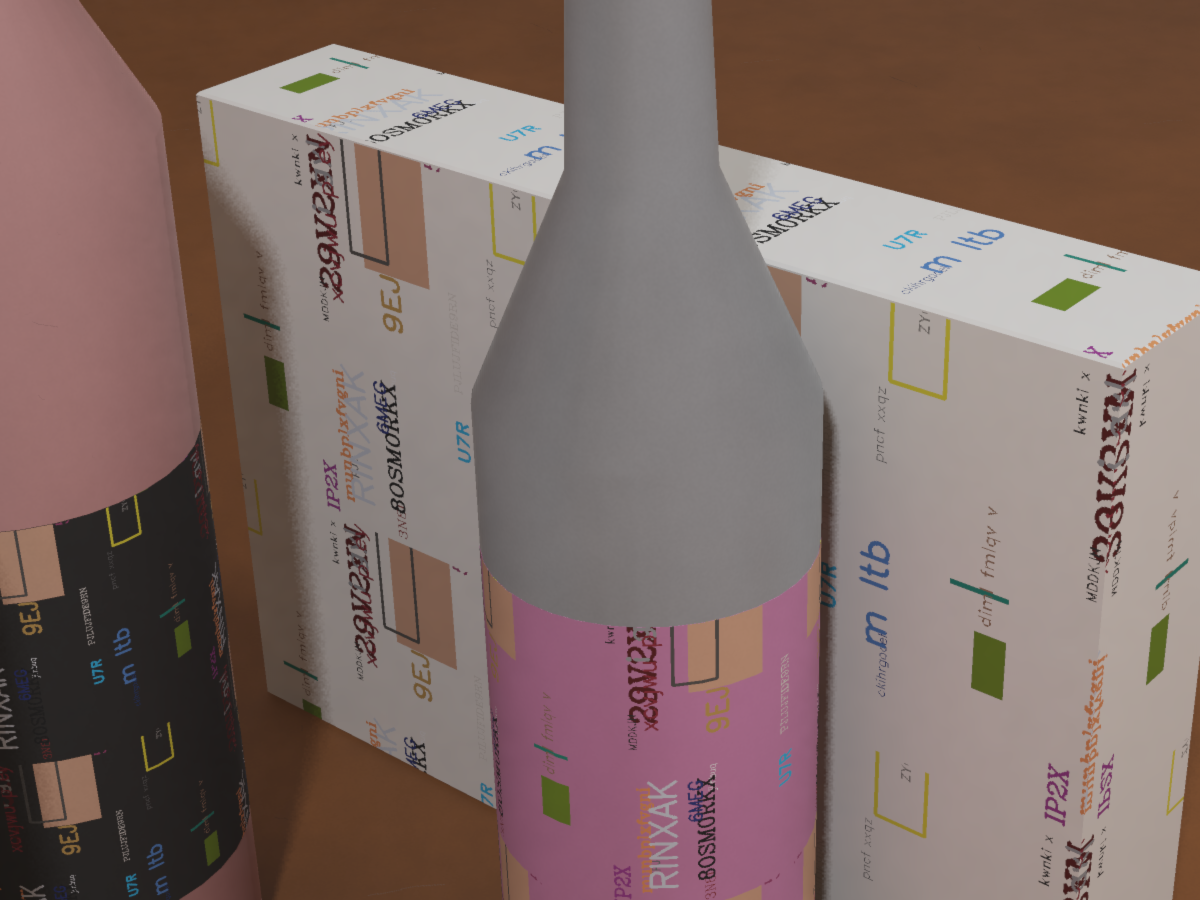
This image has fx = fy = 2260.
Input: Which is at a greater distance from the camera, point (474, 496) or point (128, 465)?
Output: point (474, 496)
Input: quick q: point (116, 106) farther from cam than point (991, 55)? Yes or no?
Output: no
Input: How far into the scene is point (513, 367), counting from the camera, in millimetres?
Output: 468
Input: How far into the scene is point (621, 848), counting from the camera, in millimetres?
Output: 500
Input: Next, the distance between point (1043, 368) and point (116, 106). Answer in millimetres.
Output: 207
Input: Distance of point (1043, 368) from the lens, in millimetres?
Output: 473
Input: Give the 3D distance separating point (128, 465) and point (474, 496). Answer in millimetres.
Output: 124
